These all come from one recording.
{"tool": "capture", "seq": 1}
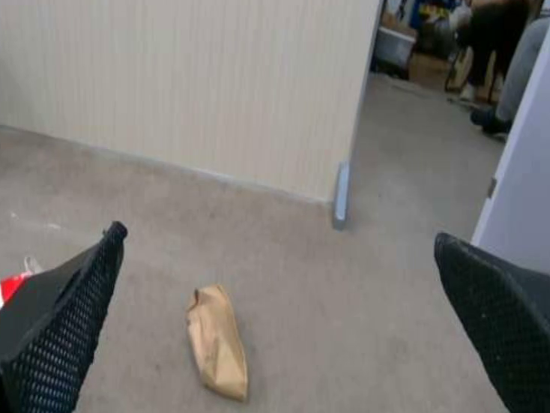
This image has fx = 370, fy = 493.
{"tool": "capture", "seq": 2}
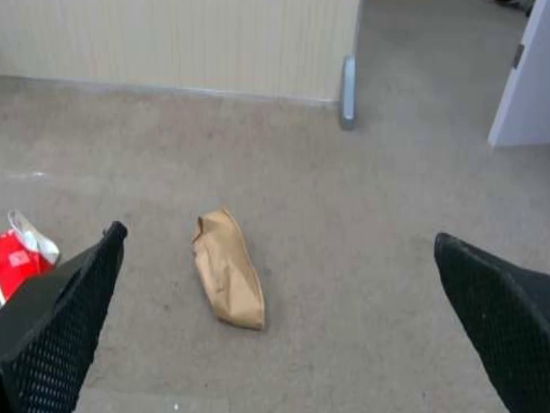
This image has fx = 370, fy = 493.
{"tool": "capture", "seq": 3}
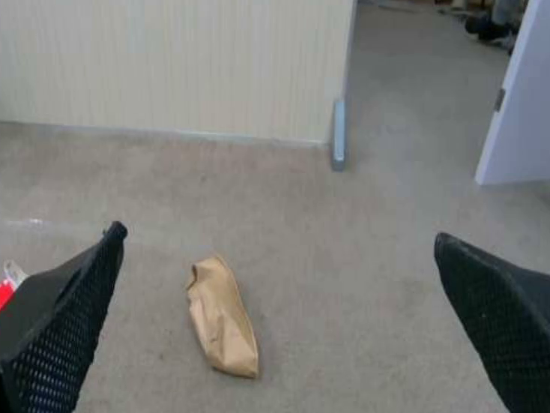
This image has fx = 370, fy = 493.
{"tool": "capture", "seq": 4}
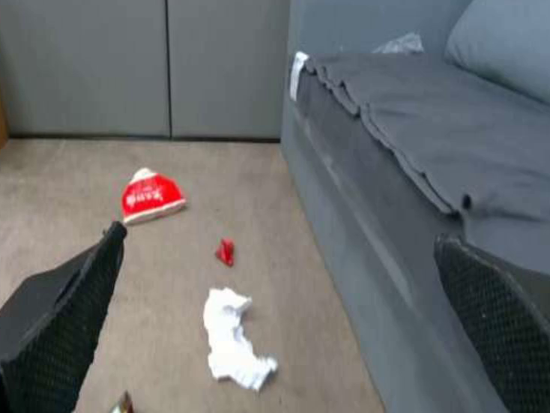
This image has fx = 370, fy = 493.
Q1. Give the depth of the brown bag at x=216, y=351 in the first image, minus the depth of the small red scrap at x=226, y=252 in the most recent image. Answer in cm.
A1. -22.6

